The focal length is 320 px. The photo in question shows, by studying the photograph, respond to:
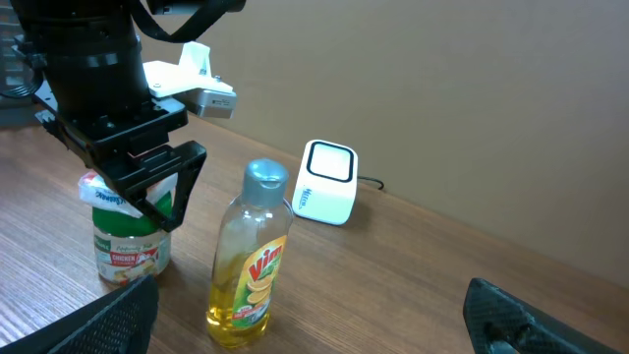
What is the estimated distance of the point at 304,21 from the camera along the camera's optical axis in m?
0.60

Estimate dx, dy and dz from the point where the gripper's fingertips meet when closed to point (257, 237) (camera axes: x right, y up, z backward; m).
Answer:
(-0.039, -0.009, -0.133)

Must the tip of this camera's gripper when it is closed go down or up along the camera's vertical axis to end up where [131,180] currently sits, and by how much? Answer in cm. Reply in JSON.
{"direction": "up", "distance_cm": 3.2}

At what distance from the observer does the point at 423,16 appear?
1.693 ft

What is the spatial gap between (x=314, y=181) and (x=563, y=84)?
15.69 inches

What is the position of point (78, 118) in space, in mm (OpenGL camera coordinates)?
(-148, 37, -201)

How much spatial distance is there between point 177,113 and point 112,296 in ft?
0.54

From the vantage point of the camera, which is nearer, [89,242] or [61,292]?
[61,292]

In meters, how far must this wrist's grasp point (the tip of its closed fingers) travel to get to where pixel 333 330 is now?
0.25

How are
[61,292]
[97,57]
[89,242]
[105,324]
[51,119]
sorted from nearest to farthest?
[105,324] → [97,57] → [51,119] → [61,292] → [89,242]

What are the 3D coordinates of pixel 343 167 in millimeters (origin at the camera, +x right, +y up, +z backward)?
(51, 13, -504)

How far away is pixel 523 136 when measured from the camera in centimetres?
51.2

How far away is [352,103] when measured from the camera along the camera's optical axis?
61.0cm

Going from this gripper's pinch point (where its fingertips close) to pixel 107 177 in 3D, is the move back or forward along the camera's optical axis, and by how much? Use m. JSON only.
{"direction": "forward", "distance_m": 0.099}

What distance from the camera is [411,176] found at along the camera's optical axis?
1.998ft

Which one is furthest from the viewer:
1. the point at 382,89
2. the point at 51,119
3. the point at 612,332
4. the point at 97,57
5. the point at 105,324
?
the point at 382,89

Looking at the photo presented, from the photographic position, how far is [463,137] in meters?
0.55

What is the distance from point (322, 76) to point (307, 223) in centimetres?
30.1

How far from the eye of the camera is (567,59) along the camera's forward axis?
46.0 cm

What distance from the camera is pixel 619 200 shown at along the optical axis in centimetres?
48.9

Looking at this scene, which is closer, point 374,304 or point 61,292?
point 61,292

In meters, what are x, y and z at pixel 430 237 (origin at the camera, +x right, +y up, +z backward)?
(0.196, -0.100, -0.521)

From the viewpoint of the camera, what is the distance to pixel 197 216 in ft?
1.39

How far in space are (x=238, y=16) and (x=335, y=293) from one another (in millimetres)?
571

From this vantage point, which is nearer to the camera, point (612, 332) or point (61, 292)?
point (61, 292)

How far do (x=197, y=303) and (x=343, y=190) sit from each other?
24.8 centimetres

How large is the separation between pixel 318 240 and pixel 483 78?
14.53 inches
